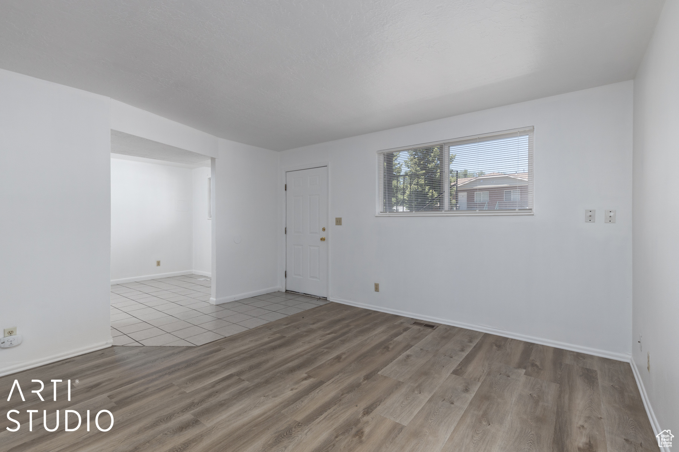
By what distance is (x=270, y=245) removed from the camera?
5.52 meters

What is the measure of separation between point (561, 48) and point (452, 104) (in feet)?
3.79

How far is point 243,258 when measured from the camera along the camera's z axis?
199 inches

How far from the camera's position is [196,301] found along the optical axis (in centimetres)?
491

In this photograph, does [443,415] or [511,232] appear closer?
[443,415]

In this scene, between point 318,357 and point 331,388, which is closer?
point 331,388

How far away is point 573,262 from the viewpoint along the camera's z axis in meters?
3.01

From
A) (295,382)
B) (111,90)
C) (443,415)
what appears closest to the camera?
(443,415)

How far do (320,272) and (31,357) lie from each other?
3395 millimetres

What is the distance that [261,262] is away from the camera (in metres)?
5.36

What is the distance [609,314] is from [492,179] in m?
1.66

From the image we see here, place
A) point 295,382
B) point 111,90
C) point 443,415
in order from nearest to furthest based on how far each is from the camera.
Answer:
point 443,415 → point 295,382 → point 111,90

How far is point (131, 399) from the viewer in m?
2.20

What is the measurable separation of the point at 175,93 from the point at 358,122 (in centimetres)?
207

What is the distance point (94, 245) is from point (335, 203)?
3.01m

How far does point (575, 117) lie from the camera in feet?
9.82

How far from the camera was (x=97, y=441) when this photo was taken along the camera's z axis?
177cm

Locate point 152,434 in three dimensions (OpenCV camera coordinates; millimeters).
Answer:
(-1090, 1218, 1828)

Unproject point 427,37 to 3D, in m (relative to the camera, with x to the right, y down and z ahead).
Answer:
(0.60, -1.29, 2.13)

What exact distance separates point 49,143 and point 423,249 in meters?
3.97

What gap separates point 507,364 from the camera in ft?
9.00

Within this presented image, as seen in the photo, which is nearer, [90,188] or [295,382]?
[295,382]

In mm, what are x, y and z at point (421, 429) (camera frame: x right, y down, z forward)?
(493, 1231, 1889)
